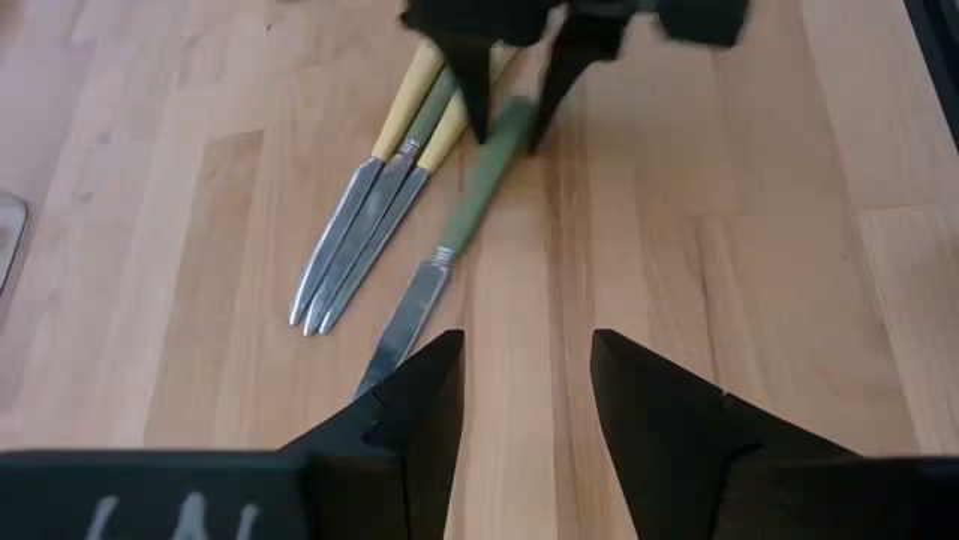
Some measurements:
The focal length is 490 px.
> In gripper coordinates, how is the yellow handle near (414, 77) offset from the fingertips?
0.055 m to the left, 0.068 m up and 0.235 m forward
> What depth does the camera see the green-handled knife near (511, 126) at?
0.274 m
